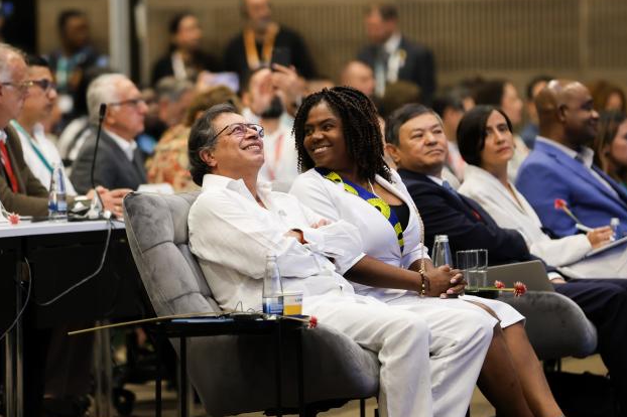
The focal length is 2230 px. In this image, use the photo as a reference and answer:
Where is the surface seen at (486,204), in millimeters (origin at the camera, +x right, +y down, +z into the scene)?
(809, -17, 10455)

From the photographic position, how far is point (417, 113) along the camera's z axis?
996cm

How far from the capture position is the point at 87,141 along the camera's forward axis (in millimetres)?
11528

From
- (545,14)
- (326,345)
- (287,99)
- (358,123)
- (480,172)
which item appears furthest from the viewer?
(545,14)

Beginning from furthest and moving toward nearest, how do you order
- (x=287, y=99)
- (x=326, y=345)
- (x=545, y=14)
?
1. (x=545, y=14)
2. (x=287, y=99)
3. (x=326, y=345)

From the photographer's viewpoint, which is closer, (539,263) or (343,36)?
(539,263)

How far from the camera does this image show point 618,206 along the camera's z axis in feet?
37.1

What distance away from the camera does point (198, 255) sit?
306 inches

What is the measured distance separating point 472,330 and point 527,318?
1.63 m

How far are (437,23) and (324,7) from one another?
1086mm

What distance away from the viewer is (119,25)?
67.2 feet

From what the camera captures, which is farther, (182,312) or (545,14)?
(545,14)

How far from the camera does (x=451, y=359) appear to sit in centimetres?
760

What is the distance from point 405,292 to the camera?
8494mm

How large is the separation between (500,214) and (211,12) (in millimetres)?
11029

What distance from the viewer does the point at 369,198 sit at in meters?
8.61

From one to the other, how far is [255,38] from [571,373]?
28.4 feet

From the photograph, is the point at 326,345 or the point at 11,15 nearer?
the point at 326,345

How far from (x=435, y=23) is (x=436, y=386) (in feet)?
44.3

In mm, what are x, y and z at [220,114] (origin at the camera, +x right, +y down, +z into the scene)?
(-347, -351, 8317)

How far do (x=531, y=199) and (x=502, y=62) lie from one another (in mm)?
9731

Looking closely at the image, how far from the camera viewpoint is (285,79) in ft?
46.4

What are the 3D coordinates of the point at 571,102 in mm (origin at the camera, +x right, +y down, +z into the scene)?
(1340, -553, 11628)
